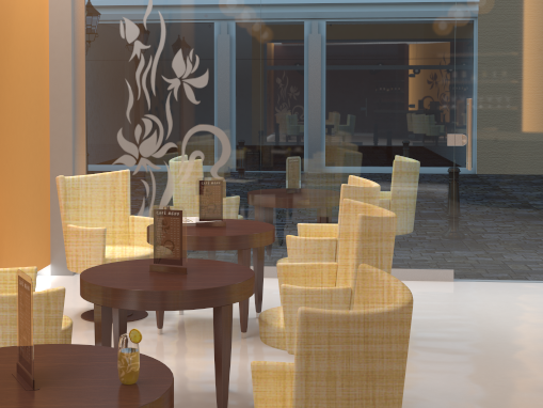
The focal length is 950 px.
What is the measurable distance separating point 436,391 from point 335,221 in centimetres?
316

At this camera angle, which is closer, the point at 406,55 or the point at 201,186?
the point at 201,186

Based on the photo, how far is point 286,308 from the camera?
176 inches

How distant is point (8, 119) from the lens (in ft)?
23.2

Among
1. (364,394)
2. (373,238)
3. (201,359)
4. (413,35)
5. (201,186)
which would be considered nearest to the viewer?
(364,394)

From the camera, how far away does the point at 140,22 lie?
8.09m

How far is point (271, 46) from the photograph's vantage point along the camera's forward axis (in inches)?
317

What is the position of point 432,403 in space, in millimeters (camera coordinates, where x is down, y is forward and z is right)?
(1009, 4949, 818)

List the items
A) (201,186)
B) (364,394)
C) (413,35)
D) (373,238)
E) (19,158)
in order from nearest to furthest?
1. (364,394)
2. (373,238)
3. (201,186)
4. (19,158)
5. (413,35)

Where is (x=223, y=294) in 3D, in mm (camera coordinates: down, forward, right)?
(418, 4448, -225)

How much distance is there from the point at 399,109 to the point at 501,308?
1.90 meters

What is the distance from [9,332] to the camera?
4.26 metres

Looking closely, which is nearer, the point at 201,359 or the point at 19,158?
the point at 201,359

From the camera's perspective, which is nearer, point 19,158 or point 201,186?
point 201,186

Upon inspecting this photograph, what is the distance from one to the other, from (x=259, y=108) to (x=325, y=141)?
25.0 inches

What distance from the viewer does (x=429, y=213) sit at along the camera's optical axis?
8.12 m

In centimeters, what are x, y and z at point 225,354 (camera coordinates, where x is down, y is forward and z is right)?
(70, 449, -22)

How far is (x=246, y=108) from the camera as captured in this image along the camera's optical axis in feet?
26.6

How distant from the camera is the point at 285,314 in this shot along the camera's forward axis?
4493mm

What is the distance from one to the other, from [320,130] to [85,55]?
7.06 feet

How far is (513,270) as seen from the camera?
8.13 meters

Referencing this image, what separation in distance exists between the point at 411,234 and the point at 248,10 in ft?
7.76

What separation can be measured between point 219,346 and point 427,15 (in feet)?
14.4
